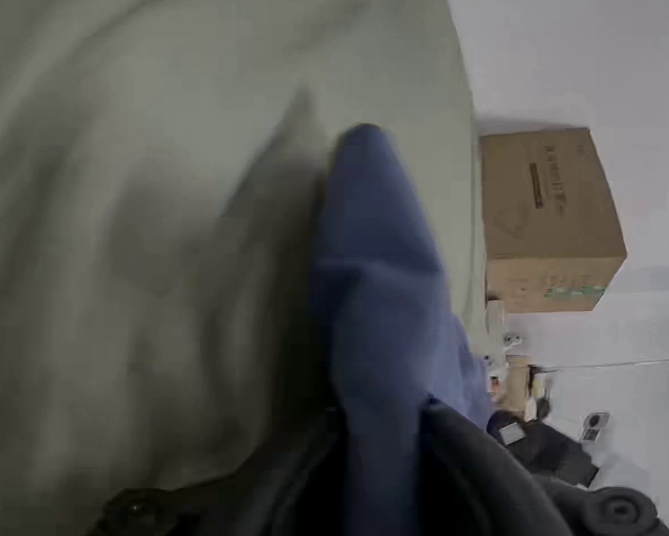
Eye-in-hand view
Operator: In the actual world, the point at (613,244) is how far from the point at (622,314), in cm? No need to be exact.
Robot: My estimate is 173cm.
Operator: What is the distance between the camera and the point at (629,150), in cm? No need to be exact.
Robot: Around 92cm.
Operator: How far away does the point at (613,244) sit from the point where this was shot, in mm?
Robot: Somewhere near 748mm.
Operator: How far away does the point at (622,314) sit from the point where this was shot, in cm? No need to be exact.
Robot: 177cm, roughly.
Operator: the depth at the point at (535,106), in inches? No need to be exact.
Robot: I'd say 38in.
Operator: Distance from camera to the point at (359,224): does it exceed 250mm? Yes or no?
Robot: no
